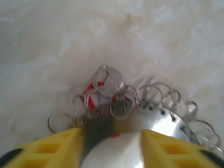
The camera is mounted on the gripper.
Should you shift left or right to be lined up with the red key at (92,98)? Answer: left
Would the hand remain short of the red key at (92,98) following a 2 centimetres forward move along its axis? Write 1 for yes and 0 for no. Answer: 1
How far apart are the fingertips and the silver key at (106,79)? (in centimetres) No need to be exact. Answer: 5 centimetres
